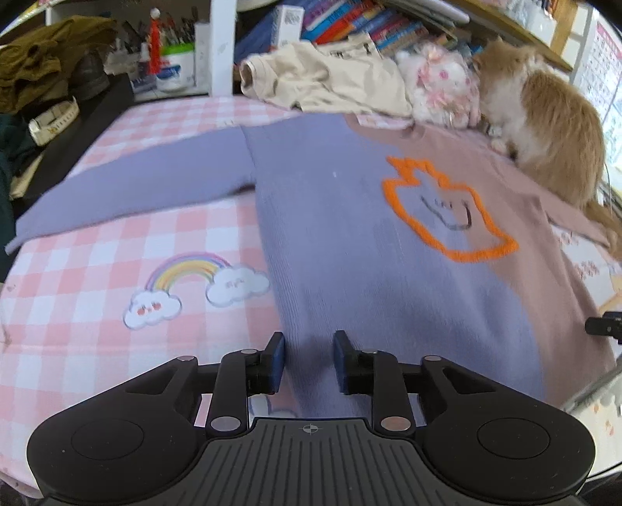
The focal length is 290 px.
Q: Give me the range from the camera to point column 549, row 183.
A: About 41.0 cm.
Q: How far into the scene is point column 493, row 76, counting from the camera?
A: About 41.8 cm.
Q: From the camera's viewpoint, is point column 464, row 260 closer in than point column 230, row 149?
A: Yes.
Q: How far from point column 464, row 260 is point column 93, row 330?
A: About 29.5 cm.
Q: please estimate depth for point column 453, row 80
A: About 43.1 cm.
